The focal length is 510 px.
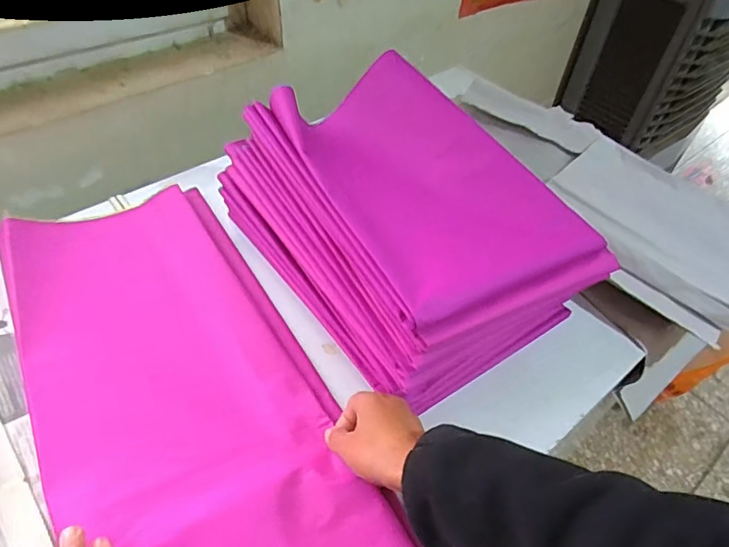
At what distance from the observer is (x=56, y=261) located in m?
0.556

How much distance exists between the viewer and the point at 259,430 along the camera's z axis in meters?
0.492

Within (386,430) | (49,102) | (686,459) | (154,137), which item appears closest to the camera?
(386,430)

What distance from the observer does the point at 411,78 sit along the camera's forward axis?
59.5 cm

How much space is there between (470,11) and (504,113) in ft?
0.842

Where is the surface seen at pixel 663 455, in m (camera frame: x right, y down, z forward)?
(0.825, 0.500, 1.383)

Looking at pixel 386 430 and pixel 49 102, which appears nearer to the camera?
pixel 386 430

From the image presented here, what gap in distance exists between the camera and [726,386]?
1477 millimetres

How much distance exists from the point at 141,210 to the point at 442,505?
48.9cm

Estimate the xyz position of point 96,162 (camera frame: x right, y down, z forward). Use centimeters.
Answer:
(-35.8, -14.9, 70.7)

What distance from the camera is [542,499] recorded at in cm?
31.1

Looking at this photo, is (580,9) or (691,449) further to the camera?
(691,449)

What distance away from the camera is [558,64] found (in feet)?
4.066

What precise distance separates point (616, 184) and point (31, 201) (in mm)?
791

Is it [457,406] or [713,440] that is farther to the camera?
[713,440]

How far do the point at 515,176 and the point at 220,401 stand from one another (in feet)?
1.241

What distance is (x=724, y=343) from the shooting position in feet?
3.594

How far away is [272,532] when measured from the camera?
43.2cm

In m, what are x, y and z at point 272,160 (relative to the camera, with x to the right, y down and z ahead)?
(-0.096, -0.120, 0.551)

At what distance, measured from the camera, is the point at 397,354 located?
0.440 meters

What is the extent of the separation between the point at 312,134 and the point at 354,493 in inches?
15.99

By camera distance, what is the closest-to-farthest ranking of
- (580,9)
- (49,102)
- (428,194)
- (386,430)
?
1. (386,430)
2. (428,194)
3. (49,102)
4. (580,9)

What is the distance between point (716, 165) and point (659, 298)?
1.694 m
